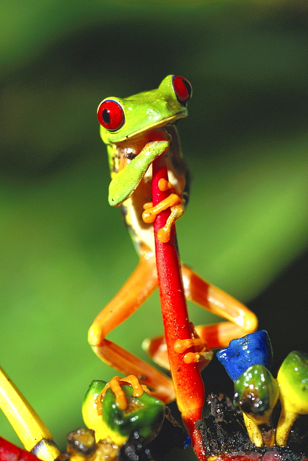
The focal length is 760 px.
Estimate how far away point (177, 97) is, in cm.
24.0
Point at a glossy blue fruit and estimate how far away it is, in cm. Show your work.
Position in the image: (246, 353)
Edge pixels: (223, 364), (270, 341)
Size in pixels = √((270 - 223)² + (364 - 341)²) = 52 px
Physical size ≈ 1.3 cm
Depth = focal length · physical size / size in pixels = 760 · 1.3 / 52 = 19.0 cm
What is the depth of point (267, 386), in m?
0.174
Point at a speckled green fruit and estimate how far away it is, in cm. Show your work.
Position in the image: (256, 393)
Edge pixels: (254, 365), (258, 424)
Size in pixels = √((258 - 254)² + (424 - 365)²) = 59 px
Physical size ≈ 1.4 cm
Depth = focal length · physical size / size in pixels = 760 · 1.4 / 59 = 18.0 cm
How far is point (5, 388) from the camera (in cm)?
20.0
